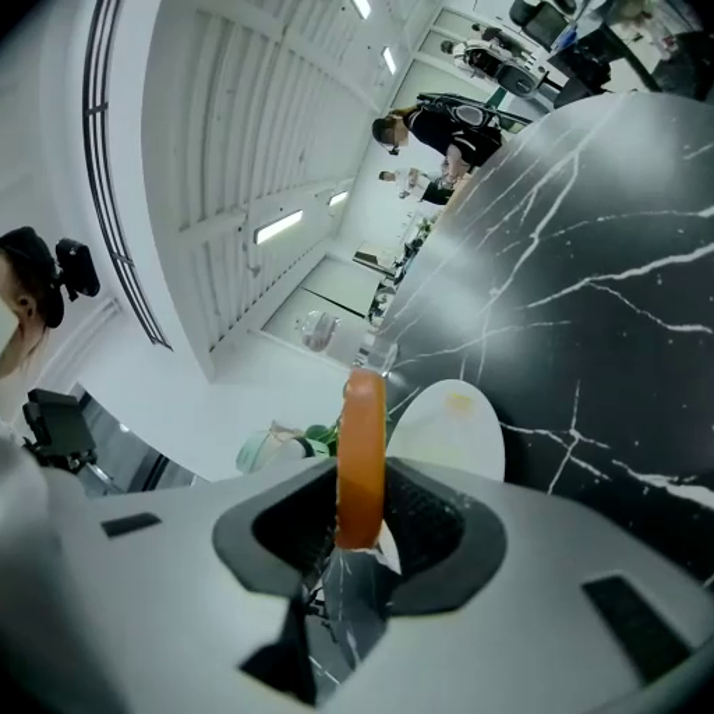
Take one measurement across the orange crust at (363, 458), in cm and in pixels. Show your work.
Actual size ≈ 2.3 cm
Edges: (336, 458), (385, 459)
Apparent size = √((385 − 336)² + (459 − 458)²) = 49 px
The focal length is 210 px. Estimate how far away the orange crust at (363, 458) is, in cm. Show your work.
Depth = focal length × actual size ÷ apparent size = 210 × 2.3 ÷ 49 = 9.9 cm
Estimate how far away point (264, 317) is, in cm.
355.0
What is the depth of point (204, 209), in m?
1.57
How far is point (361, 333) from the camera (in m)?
0.37
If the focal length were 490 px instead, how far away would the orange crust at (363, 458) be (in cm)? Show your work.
Depth = focal length × actual size ÷ apparent size = 490 × 2.3 ÷ 49 = 23.0 cm
